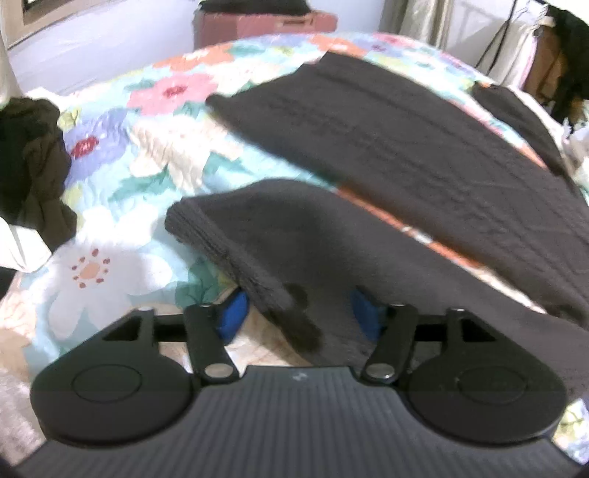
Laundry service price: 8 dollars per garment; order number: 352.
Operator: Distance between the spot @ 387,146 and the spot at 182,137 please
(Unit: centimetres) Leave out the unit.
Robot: 25.5
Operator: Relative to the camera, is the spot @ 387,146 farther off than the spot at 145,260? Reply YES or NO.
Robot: YES
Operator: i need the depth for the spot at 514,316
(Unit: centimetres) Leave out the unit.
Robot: 19.3
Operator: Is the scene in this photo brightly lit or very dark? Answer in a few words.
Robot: Brightly lit
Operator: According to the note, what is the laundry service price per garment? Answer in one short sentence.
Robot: The laundry service costs 8 dollars per garment.
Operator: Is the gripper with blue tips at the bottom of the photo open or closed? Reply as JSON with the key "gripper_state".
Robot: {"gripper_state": "open"}
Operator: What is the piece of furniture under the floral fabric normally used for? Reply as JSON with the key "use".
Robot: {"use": "sleeping"}
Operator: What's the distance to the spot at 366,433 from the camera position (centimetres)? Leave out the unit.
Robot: 4.3
